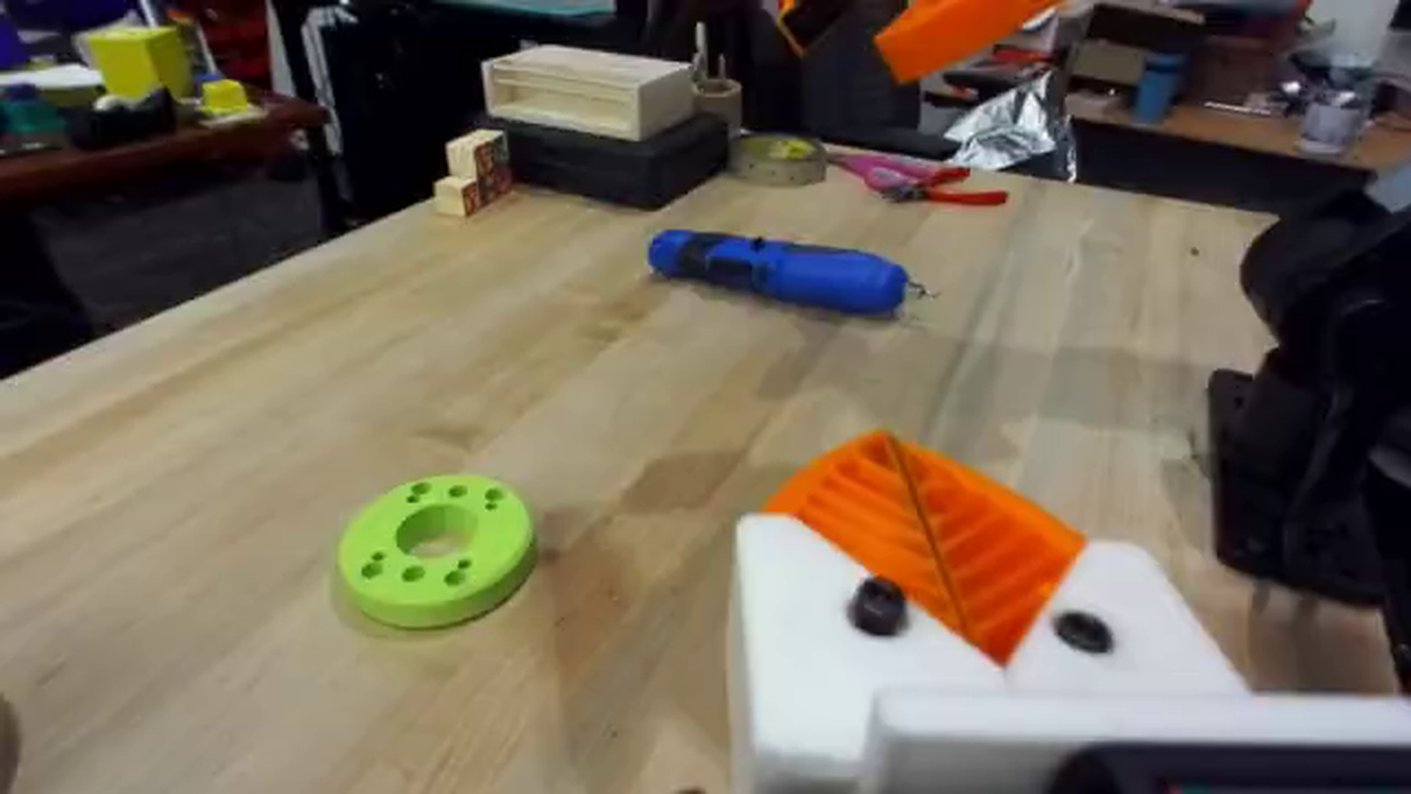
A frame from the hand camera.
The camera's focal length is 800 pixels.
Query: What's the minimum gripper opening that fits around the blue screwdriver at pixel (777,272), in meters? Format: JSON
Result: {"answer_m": 0.045}
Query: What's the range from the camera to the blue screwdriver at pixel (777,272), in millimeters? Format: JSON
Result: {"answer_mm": 609}
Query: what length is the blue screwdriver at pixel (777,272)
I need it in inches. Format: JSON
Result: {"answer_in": 8.2}
